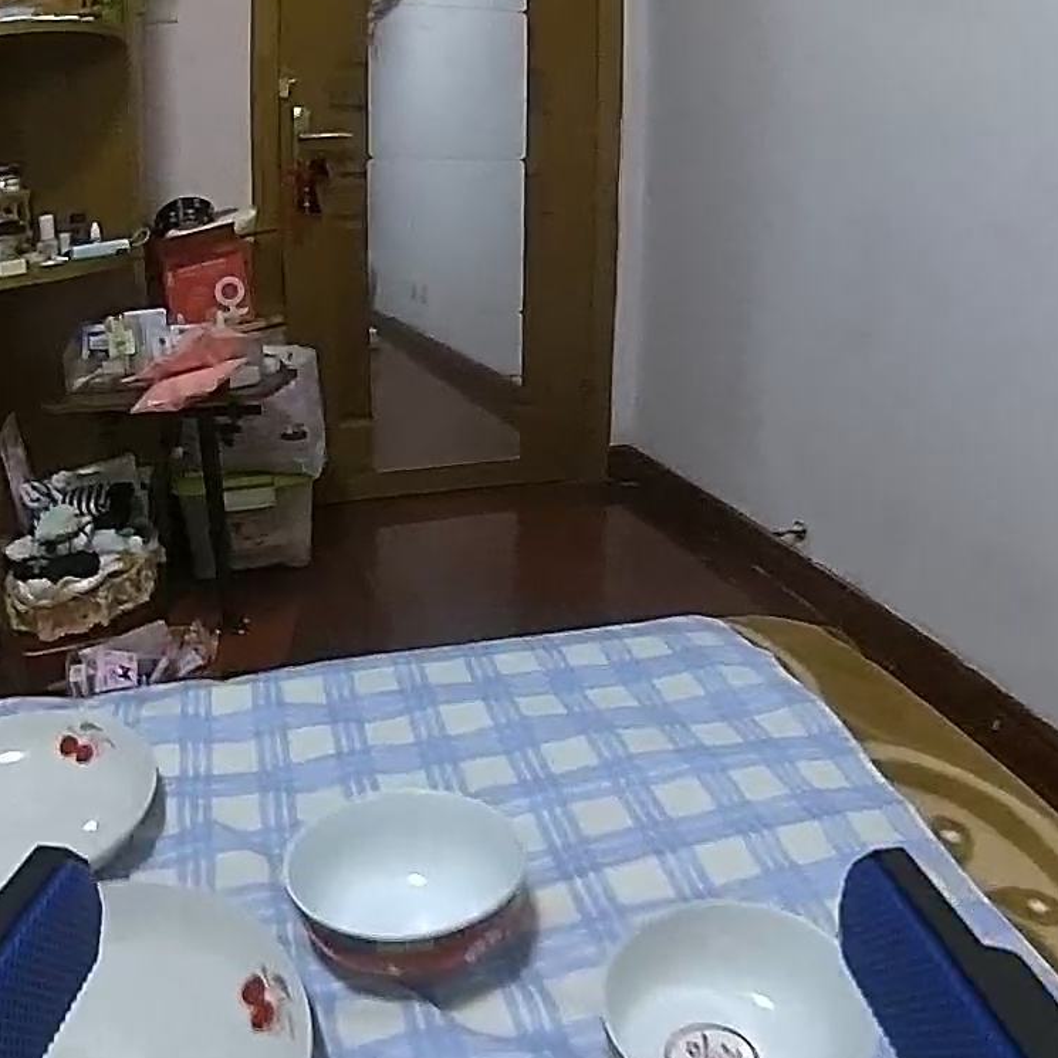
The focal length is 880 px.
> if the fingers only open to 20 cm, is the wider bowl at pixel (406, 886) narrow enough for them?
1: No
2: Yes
2
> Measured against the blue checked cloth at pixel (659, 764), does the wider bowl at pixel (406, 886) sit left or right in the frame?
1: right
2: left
2
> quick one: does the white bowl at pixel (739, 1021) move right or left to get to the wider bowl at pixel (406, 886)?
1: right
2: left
2
